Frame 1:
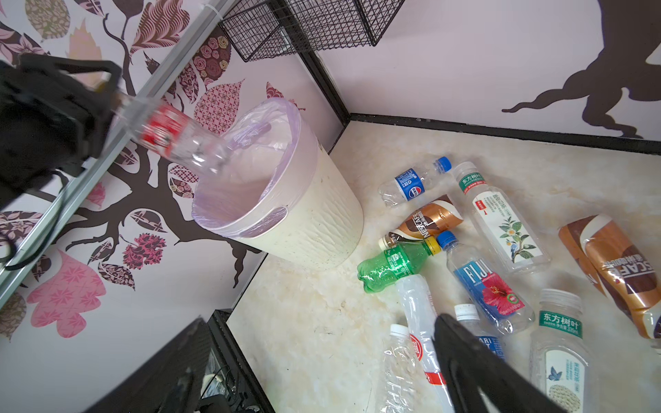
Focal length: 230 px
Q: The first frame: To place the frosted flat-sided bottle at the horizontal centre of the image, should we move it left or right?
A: left
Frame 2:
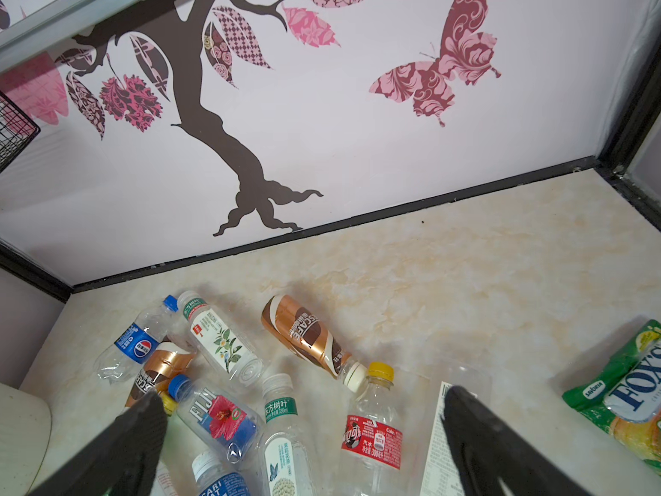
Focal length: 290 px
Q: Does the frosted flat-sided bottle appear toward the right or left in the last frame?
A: left
